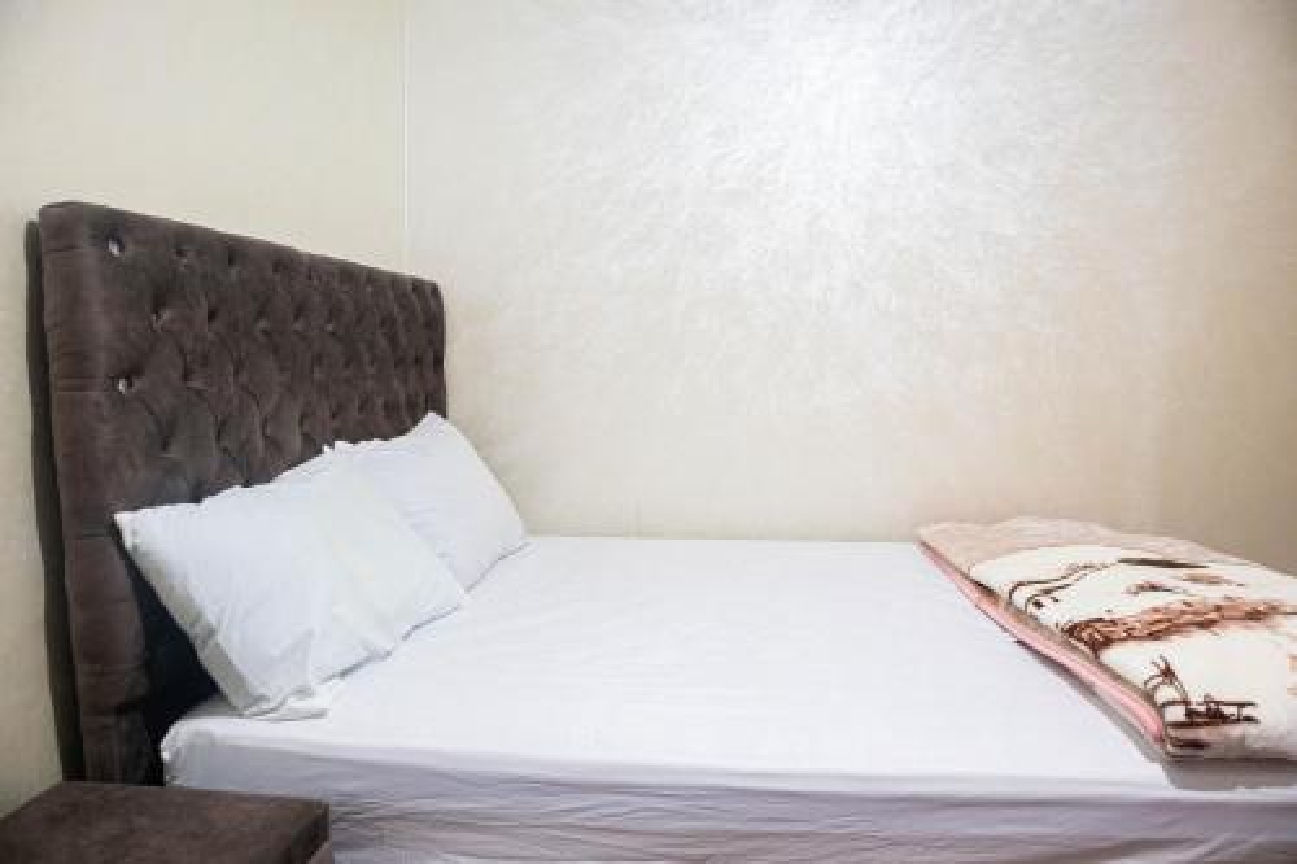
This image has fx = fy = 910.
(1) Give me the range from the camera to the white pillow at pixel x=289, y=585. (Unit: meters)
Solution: Approx. 1.523 meters
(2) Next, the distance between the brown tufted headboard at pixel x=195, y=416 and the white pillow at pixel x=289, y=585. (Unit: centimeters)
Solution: Approx. 37.9 centimeters
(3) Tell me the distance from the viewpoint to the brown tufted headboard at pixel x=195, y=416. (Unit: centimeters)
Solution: Approx. 164.9 centimeters
